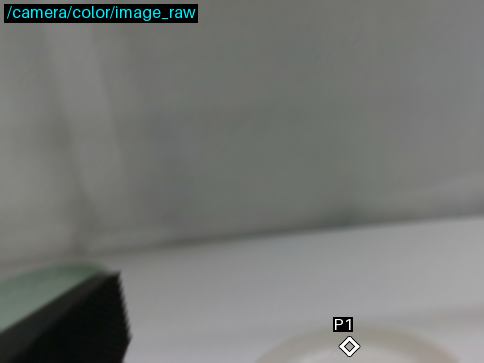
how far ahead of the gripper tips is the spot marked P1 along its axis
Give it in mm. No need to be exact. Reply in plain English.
Approximately 219 mm.
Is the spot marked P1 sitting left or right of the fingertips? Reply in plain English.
For the spot marked P1, it's right.
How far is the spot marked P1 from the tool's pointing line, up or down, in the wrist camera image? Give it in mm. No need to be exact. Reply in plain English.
Looks like 193 mm down.
